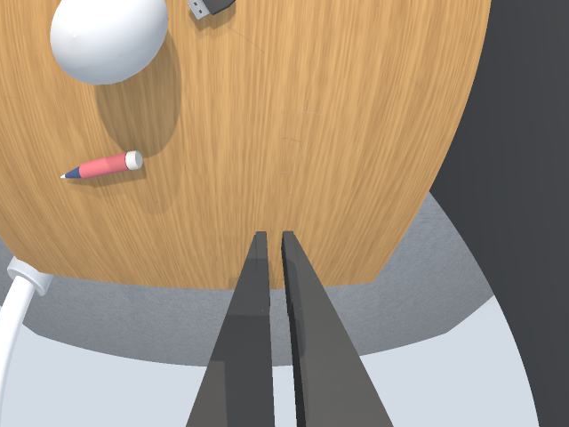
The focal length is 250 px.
* **camera depth of the marker at pixel [107, 165]:** 159 millimeters
* **depth gap the spot at [448, 240] vs the plug at pixel [208, 6]:** 1641 millimeters
* **the ball at pixel [107, 37] camera range:** 68 millimeters
* **farther item, the spot at [223, 265] vs the spot at [439, 4]:** the spot at [223, 265]
* **the spot at [105, 130] camera range:** 152 millimeters
